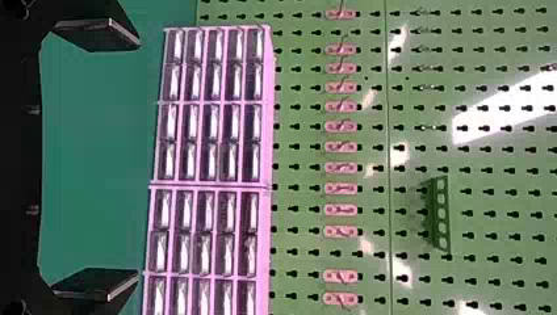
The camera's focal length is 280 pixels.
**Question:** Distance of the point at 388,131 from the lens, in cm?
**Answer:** around 67.6 centimeters

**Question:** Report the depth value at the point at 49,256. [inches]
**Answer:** around 13.0 inches

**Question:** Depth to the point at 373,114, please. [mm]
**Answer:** around 684 millimeters

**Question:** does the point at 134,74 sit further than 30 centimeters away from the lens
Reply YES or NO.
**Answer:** YES

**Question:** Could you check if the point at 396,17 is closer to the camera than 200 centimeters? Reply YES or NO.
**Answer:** YES

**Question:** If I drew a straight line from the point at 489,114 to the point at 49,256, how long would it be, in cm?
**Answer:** around 86.3 centimeters

